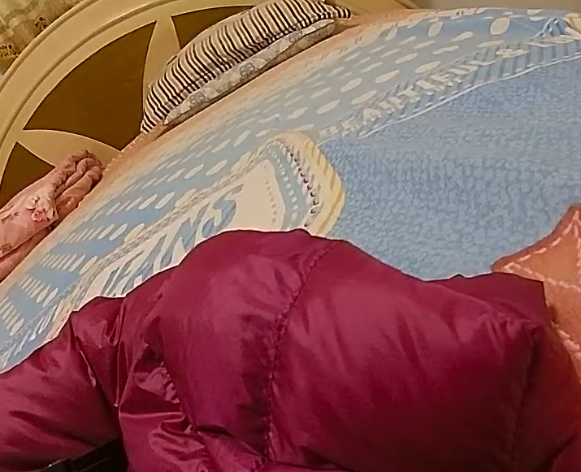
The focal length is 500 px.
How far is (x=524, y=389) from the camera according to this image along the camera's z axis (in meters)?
0.091

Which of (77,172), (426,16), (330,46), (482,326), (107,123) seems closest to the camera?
(482,326)

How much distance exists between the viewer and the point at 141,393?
0.431ft

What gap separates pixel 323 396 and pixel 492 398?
0.115 ft

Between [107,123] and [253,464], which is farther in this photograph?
[107,123]

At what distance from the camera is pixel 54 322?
48.3cm

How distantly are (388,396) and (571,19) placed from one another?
52.3 centimetres

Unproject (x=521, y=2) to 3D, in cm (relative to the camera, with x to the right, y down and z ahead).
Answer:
(75.4, -89.2, 152.1)

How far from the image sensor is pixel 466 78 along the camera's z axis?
400 mm

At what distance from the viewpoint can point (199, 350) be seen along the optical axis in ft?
0.384

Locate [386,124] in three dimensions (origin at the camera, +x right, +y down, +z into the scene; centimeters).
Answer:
(7.2, -9.0, 38.5)

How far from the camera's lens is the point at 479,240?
0.201 m

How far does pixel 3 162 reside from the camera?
159.6 cm

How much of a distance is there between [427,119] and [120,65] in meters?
1.432

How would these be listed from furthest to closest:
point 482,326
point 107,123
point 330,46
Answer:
point 107,123 → point 330,46 → point 482,326

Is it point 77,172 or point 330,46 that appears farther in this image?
point 77,172

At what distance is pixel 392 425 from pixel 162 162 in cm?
84.7

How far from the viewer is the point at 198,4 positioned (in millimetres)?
1466

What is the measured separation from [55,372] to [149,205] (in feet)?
1.608

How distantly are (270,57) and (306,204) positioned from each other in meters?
1.010

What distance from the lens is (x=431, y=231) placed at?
0.739ft

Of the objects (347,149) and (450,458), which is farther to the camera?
(347,149)

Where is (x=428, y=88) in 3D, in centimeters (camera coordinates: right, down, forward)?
(11.5, -13.6, 42.0)
